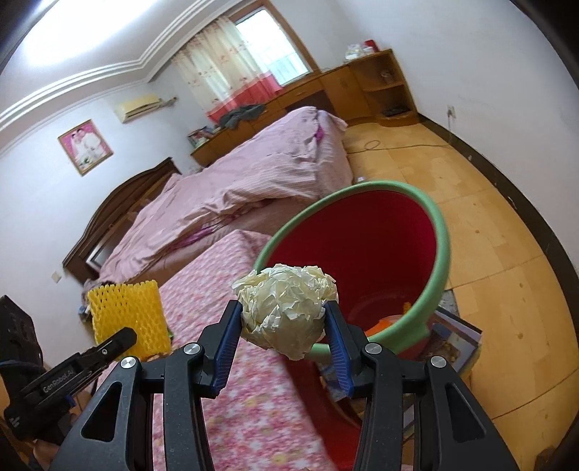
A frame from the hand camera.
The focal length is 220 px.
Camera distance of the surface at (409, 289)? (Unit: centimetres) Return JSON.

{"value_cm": 36.5}

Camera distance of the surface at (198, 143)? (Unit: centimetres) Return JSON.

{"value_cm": 322.0}

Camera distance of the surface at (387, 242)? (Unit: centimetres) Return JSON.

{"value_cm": 33.6}

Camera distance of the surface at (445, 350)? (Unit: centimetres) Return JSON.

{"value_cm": 28.8}

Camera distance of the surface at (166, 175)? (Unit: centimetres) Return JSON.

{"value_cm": 259.9}

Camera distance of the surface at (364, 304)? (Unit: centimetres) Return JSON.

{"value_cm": 42.2}

